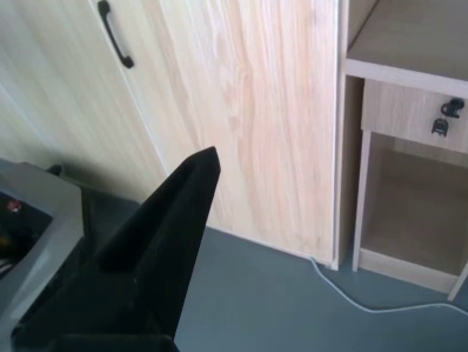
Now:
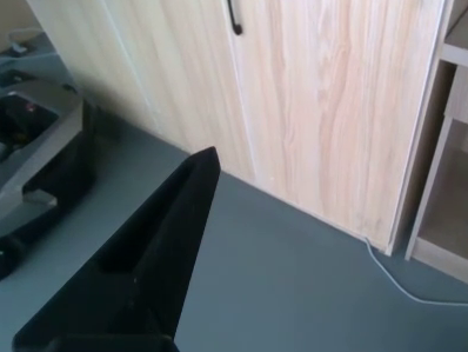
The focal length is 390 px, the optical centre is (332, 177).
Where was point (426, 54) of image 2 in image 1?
[330, 70]
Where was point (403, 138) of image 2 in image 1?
[325, 156]
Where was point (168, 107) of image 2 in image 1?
[72, 149]
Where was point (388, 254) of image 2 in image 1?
[335, 269]
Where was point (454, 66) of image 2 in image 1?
[361, 80]
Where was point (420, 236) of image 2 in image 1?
[363, 246]
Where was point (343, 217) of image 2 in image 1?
[282, 239]
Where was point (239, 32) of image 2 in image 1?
[129, 65]
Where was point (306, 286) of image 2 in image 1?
[253, 318]
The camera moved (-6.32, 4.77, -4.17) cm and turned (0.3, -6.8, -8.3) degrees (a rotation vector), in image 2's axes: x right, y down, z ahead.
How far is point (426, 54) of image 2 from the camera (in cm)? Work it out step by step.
Same point in image 1: (330, 70)
Lens distortion: small
Without the rotation = (330, 70) rotated by (-0.3, 6.8, 8.3) degrees = (392, 75)
Parallax in x = 392 - 426 = -34 px
Pixels from centre = 392 - 332 = 60 px
Depth = (focal length * move right - pixels from centre * move ahead) / parallax = (390 * (-6.32) - 60 * (-4.17)) / (-34) = (-2464.8 - (-250.2)) / (-34) = -2214.6 / (-34) = 65.1 cm
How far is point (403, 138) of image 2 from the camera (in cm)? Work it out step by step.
Same point in image 1: (325, 156)
Lens distortion: small
Without the rotation = (325, 156) rotated by (-0.3, 6.8, 8.3) degrees = (374, 161)
Parallax in x = 374 - 403 = -29 px
Pixels from centre = 374 - 332 = 42 px
Depth = (focal length * move right - pixels from centre * move ahead) / parallax = (390 * (-6.32) - 42 * (-4.17)) / (-29) = (-2464.8 - (-175.14)) / (-29) = -2289.66 / (-29) = 79.0 cm
